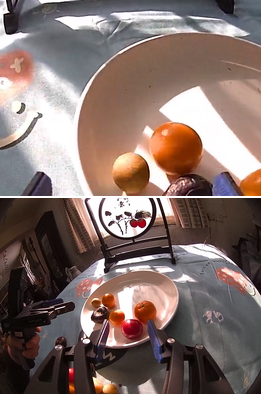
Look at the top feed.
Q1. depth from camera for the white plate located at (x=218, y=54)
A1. 28.5 centimetres.

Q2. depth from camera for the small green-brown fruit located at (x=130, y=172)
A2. 16.8 centimetres.

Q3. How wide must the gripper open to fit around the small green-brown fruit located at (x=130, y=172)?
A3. 2.7 centimetres.

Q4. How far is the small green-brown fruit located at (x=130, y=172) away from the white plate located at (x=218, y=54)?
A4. 18.1 centimetres.

